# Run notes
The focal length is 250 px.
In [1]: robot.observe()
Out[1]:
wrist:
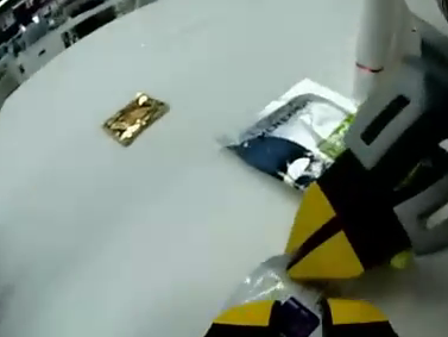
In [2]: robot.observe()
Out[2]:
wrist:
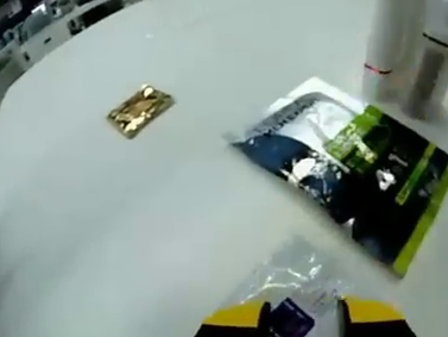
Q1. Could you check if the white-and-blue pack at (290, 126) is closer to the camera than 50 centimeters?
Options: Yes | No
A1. Yes

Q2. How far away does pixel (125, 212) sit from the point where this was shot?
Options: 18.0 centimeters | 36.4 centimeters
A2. 18.0 centimeters

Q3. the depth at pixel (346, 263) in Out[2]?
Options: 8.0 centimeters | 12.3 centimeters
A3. 12.3 centimeters

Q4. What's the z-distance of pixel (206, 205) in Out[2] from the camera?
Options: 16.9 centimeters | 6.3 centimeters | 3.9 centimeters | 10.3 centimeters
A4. 16.9 centimeters

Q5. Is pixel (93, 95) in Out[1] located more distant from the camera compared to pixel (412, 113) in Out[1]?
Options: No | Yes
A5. Yes

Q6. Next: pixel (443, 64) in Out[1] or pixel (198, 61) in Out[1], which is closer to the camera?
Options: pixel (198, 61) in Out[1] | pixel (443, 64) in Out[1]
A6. pixel (443, 64) in Out[1]

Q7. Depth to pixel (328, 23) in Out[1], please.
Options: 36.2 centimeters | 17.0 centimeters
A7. 36.2 centimeters

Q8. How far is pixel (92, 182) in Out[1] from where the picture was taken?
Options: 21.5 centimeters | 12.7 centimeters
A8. 21.5 centimeters

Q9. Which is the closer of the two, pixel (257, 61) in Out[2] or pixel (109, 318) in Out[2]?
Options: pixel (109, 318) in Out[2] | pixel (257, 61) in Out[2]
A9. pixel (109, 318) in Out[2]

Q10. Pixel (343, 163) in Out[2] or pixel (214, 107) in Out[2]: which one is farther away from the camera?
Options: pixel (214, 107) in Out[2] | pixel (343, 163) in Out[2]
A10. pixel (214, 107) in Out[2]

